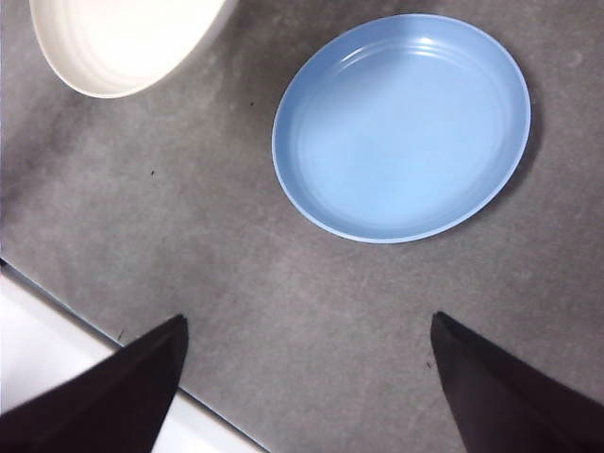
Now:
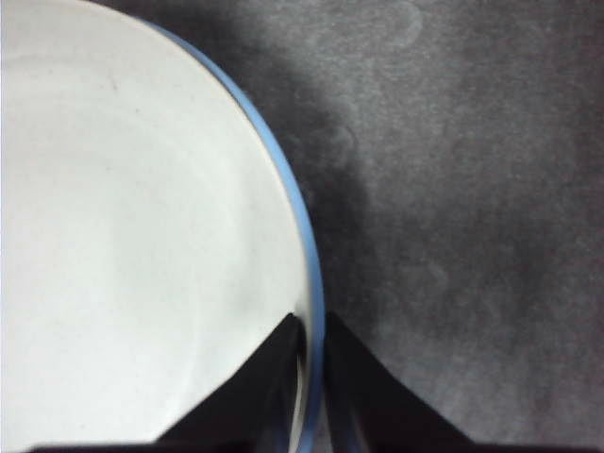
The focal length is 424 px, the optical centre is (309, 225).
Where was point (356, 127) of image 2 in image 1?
[543, 90]
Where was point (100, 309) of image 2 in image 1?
[400, 137]
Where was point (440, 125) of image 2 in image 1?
[580, 96]
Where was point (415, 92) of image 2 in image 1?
[573, 83]
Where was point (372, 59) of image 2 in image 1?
[557, 68]
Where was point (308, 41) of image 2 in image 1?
[531, 55]
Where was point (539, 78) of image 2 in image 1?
out of view
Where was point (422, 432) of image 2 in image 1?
on the gripper
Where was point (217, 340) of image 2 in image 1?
[456, 156]
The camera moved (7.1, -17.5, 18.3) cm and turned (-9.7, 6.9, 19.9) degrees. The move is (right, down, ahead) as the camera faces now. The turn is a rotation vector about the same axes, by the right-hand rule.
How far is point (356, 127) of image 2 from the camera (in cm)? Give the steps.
In image 1: (543, 90)
Lens distortion: small
Corrected for the turn = (543, 90) rotated by (9.7, -6.9, -19.9) degrees = (425, -51)
Parallax in y = -51 - 127 = -178 px
Pixels from centre = -51 - 225 = -276 px
Depth = (focal length × move down - pixels from centre × move ahead) / parallax = (424 × (-17.5) - (-276) × 18.3) / (-178) = (-7420 - (-5050.8)) / (-178) = -2369.2 / (-178) = 13.3 cm
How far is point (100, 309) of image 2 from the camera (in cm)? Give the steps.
In image 1: (400, 137)
Lens distortion: small
Corrected for the turn = (400, 137) rotated by (9.7, -6.9, -19.9) degrees = (303, 43)
Parallax in y = 43 - 309 = -266 px
Pixels from centre = 43 - 225 = -182 px
Depth = (focal length × move down - pixels from centre × move ahead) / parallax = (424 × (-17.5) - (-182) × 18.3) / (-266) = (-7420 - (-3330.6)) / (-266) = -4089.4 / (-266) = 15.4 cm
